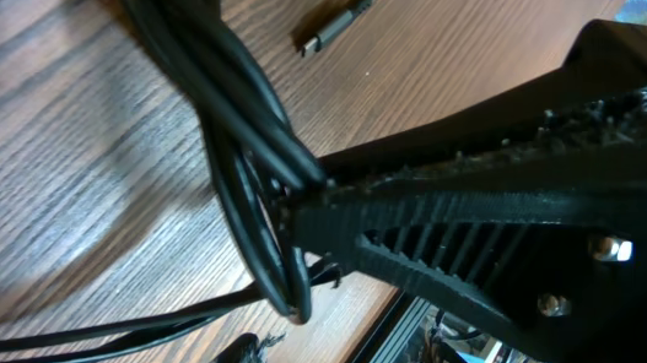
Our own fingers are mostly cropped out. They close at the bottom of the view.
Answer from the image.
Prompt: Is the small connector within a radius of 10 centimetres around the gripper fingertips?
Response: nope

